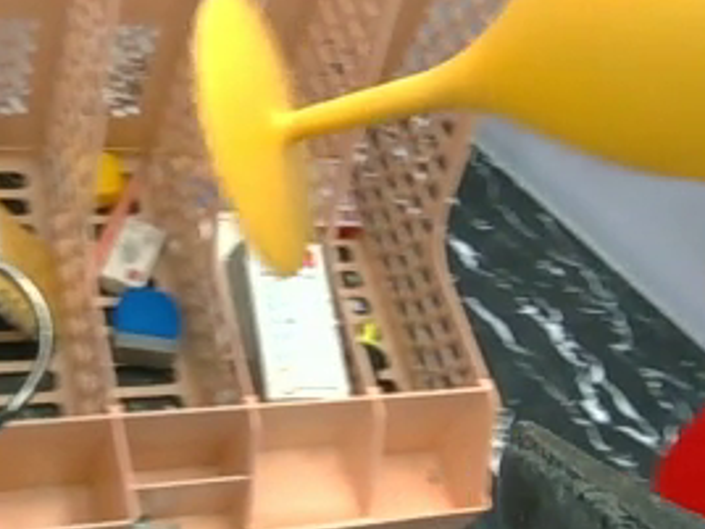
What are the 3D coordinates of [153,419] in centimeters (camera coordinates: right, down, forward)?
(-11.2, 8.7, 56.8)

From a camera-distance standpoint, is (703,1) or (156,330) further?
(156,330)

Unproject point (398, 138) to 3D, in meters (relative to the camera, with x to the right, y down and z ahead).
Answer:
(0.031, -0.090, 0.753)

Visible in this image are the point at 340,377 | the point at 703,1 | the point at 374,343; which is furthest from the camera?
the point at 374,343

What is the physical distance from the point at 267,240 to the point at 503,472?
0.117m

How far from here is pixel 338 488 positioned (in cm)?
65.6

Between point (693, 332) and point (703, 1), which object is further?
point (693, 332)

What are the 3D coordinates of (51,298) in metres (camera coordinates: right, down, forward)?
(-0.195, 0.022, 0.650)

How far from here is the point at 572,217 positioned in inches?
36.77

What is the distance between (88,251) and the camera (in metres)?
0.614

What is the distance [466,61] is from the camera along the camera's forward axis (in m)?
0.247

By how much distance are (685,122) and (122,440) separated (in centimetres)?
39.8

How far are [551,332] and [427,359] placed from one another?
154 millimetres

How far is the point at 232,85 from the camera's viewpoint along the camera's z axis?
0.243 m

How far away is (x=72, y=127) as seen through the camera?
630 millimetres

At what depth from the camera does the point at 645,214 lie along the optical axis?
92.3 centimetres

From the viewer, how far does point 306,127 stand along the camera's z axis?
0.260 meters

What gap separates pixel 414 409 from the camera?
25.66 inches

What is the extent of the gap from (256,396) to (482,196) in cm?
35.9

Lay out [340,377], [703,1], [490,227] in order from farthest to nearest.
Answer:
[490,227], [340,377], [703,1]

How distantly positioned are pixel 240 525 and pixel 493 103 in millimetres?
421

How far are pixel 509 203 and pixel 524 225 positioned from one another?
2.3 cm

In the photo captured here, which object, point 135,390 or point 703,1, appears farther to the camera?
point 135,390
